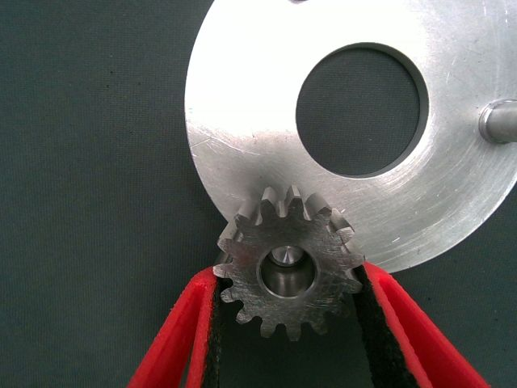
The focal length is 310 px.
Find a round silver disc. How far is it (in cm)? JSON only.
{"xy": [409, 210], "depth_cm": 12.5}
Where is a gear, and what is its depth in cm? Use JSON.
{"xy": [289, 264], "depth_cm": 9.2}
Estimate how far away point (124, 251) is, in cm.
14.1
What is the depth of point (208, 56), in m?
0.113
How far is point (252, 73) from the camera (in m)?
0.114
